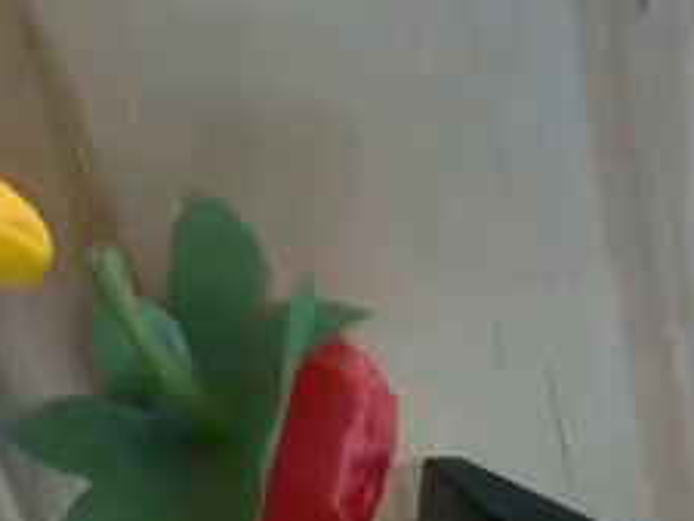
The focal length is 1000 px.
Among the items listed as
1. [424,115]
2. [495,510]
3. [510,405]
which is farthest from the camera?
[510,405]

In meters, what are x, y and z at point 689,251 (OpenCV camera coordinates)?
(0.041, -0.001, 0.137)

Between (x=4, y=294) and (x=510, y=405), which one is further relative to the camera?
(x=510, y=405)

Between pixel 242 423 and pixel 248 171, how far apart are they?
29 mm

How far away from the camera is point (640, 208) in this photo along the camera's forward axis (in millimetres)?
131

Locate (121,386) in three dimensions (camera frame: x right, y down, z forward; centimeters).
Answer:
(-2.4, 1.4, 10.6)

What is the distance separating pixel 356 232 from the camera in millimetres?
119

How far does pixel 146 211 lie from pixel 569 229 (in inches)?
2.04

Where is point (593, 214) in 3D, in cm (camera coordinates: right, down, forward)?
(2.9, -0.5, 12.9)

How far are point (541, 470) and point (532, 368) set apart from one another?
0.055 feet

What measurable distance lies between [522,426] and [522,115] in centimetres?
4.3

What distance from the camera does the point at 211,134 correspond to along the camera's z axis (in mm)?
108

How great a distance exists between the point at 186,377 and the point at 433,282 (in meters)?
0.036

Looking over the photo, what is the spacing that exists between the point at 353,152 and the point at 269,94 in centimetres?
1.2

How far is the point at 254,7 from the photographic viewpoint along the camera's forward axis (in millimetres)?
104

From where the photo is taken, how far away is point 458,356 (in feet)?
0.429

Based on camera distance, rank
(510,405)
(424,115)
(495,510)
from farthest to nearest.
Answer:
1. (510,405)
2. (424,115)
3. (495,510)

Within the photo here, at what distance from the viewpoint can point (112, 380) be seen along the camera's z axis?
10.7 centimetres

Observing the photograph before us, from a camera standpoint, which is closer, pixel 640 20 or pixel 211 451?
pixel 211 451

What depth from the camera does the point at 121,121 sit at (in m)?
0.104

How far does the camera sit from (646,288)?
0.137 meters

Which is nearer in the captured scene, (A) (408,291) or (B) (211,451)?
(B) (211,451)

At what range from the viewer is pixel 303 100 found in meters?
0.110
